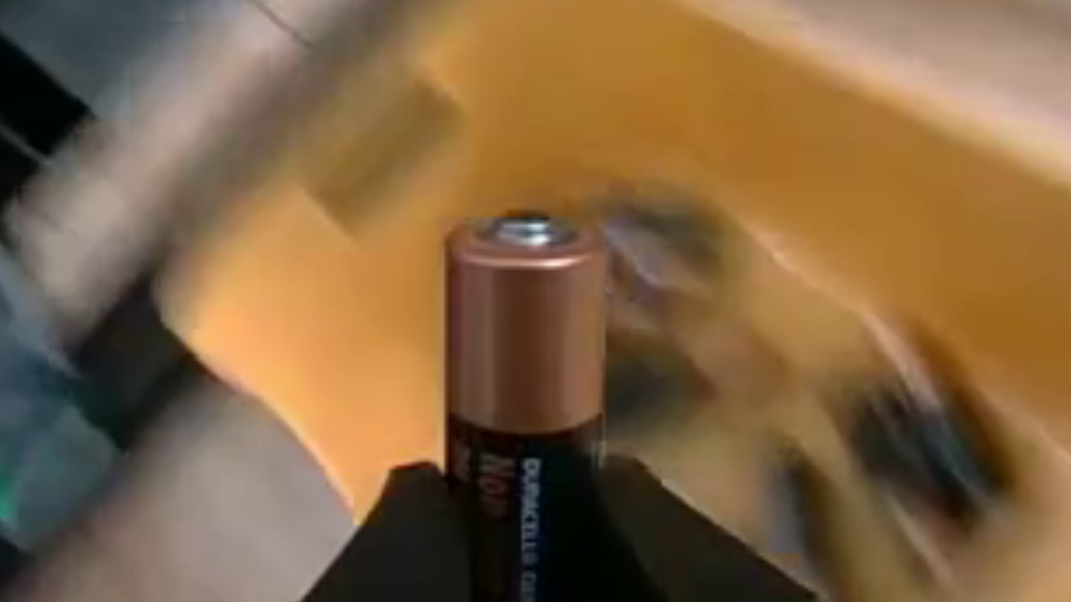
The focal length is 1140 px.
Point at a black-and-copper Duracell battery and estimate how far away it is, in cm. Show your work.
Position in the image: (523, 257)
Edge pixels: (453, 479), (593, 479)
Size in pixels = 593 - 453 = 140 px
Real size ~ 1.2 cm
Distance from the camera = focal length * real size / size in pixels = 1140 * 1.2 / 140 = 9.8 cm
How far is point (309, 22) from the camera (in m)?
0.48
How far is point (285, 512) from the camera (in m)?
0.35
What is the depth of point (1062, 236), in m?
0.20
